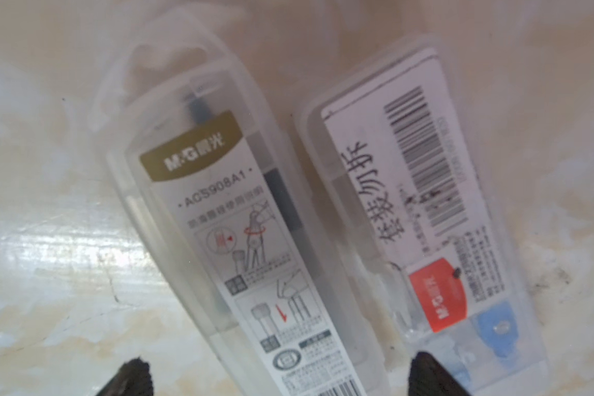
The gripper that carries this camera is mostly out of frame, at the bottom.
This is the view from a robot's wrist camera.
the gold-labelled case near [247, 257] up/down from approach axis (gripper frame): Up 2.7cm
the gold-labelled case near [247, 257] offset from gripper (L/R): Left 1.0cm
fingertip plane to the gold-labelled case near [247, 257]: 1.5cm
